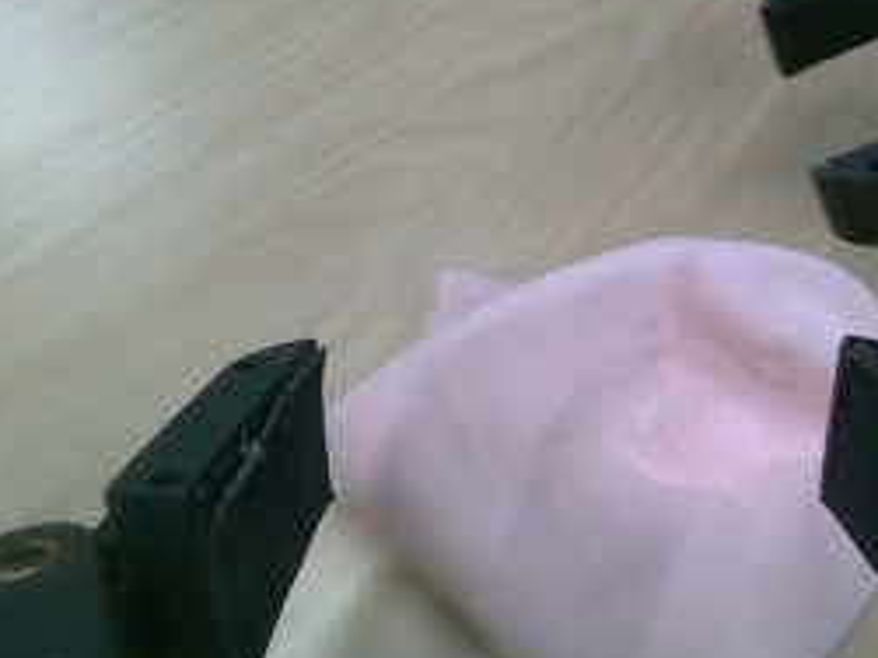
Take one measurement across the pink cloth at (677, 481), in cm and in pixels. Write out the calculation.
Physical size ≈ 10.4 cm
Opposite edges: (442, 289), (848, 621)
Size in the image = sqrt((848 - 442)^2 + (621 - 289)^2) = 524 px
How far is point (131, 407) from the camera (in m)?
0.155
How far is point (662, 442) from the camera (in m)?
0.144
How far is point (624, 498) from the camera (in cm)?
13.1
